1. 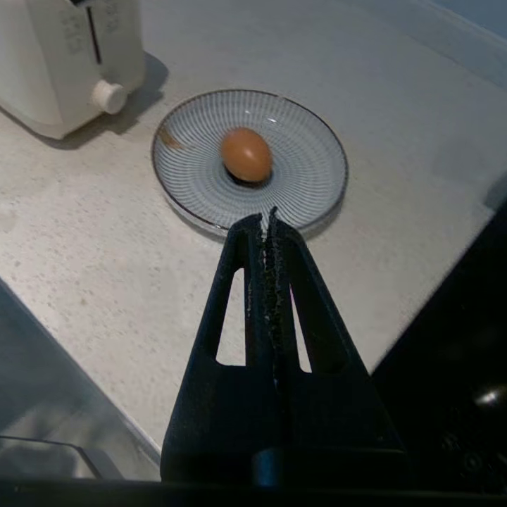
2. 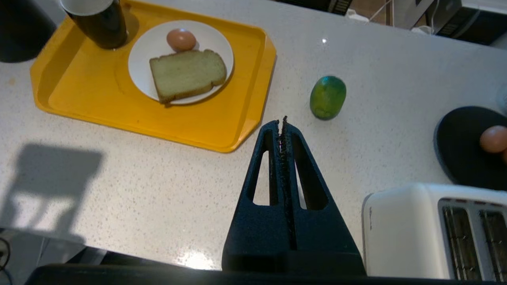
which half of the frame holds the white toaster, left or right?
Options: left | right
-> right
